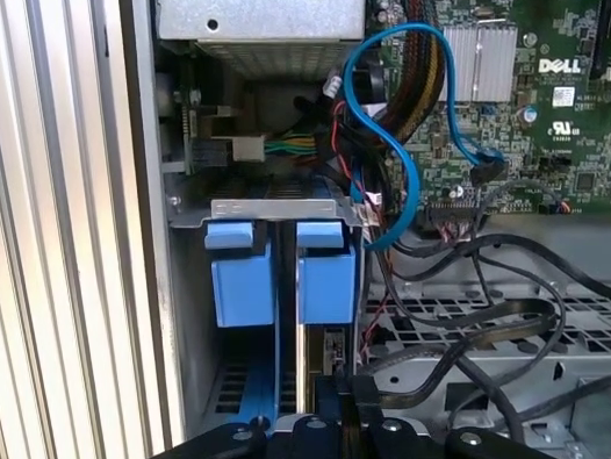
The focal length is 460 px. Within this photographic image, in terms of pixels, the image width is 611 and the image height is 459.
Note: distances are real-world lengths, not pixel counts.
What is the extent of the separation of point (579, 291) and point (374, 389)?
0.250 metres

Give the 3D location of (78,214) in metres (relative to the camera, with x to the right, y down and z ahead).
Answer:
(-0.159, -0.010, 0.321)

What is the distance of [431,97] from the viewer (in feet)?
0.735

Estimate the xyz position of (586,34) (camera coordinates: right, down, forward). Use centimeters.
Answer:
(16.8, -11.7, 27.7)

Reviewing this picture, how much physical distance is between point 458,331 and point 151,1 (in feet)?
0.745

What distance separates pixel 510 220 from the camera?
0.315 m

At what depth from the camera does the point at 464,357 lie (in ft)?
0.793

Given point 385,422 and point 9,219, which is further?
point 9,219

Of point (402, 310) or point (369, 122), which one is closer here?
point (369, 122)

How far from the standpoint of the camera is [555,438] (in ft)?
0.791

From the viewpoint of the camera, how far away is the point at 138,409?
1.177 feet

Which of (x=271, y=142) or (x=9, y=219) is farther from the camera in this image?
(x=9, y=219)

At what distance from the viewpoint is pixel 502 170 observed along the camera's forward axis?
289mm

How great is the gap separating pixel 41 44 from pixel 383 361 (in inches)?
11.32

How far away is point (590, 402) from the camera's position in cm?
23.2

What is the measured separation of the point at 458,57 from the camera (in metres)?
0.274

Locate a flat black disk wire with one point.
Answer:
[441,368]

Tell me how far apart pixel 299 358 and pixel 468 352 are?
0.111 metres
